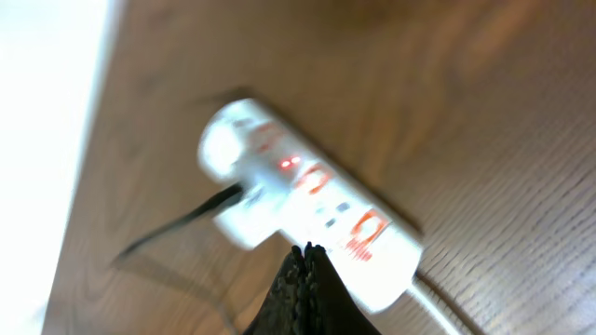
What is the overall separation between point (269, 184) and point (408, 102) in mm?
114

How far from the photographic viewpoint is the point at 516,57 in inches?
6.97

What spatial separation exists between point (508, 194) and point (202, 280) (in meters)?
0.327

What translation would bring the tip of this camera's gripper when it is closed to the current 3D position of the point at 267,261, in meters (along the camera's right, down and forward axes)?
(-0.028, 0.061, 0.211)

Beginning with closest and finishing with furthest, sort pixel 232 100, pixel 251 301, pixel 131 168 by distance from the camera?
pixel 232 100 → pixel 251 301 → pixel 131 168

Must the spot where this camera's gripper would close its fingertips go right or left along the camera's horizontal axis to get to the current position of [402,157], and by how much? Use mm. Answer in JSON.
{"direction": "right", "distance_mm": 79}

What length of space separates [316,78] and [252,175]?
94 mm

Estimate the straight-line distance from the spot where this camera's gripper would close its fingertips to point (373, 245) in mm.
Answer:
137

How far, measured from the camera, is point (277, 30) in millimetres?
251

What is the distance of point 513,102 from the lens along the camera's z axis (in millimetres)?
182

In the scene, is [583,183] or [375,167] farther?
[375,167]

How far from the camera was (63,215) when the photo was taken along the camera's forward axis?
0.506m

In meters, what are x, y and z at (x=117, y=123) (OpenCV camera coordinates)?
(-0.230, -0.056, 0.389)

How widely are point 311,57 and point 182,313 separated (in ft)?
1.190

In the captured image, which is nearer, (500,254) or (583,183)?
(583,183)

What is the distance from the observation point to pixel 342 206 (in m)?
0.227

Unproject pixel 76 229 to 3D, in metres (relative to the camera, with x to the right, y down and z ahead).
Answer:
(-0.371, 0.107, 0.508)

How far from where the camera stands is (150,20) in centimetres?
32.3

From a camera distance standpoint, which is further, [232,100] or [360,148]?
[232,100]

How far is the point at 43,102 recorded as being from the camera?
1.179 feet

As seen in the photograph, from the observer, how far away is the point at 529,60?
0.572ft

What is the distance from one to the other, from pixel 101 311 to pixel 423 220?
56.6 centimetres

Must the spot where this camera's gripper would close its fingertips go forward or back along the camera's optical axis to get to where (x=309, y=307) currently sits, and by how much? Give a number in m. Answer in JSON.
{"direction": "back", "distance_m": 0.031}

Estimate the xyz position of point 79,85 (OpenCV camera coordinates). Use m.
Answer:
(-0.272, -0.102, 0.378)

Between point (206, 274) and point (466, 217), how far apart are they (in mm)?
286

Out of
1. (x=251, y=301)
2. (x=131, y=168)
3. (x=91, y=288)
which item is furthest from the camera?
(x=91, y=288)

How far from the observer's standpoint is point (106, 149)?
0.413 metres
